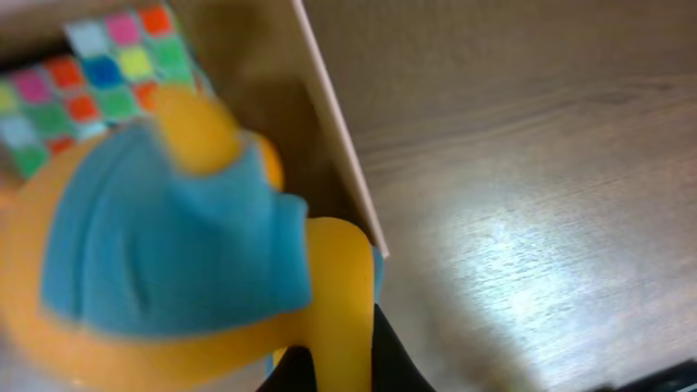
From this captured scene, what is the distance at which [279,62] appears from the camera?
273 millimetres

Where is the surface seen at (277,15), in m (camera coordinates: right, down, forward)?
(-0.055, -0.137, 0.266)

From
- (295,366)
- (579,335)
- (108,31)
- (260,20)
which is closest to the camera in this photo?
(295,366)

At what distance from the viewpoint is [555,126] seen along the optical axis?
32.4 cm

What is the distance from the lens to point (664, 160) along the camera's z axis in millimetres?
351

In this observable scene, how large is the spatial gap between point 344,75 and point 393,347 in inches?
9.88

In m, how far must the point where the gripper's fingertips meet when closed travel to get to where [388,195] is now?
0.218

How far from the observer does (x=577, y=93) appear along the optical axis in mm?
322

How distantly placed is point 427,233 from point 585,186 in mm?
166

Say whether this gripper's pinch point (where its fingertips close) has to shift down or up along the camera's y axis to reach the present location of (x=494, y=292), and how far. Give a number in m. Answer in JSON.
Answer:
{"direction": "down", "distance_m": 0.059}

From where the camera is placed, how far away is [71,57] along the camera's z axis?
0.200 m

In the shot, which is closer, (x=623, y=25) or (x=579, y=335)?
(x=623, y=25)

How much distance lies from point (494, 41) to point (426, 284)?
22.3cm

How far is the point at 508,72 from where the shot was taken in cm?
30.7

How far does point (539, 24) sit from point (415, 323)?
0.291 m

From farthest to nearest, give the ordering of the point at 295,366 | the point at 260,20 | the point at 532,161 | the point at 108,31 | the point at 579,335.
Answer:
the point at 579,335 → the point at 532,161 → the point at 260,20 → the point at 108,31 → the point at 295,366

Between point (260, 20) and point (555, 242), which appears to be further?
point (555, 242)

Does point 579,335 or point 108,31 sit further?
point 579,335

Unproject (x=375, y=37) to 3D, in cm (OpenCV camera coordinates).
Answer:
(2.1, -12.8, 28.4)

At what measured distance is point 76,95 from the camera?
20.3cm

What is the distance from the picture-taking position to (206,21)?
26.0 cm

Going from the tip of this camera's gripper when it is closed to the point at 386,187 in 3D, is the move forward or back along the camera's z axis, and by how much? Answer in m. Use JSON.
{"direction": "forward", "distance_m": 0.210}

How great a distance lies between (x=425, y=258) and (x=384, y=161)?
97mm

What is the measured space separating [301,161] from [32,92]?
0.170 metres

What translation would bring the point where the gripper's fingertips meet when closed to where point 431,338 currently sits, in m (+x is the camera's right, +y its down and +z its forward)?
(0.080, 0.102, 0.244)

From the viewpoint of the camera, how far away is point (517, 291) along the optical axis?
0.348 m

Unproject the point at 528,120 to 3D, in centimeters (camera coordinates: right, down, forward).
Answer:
(16.2, -6.9, 31.8)
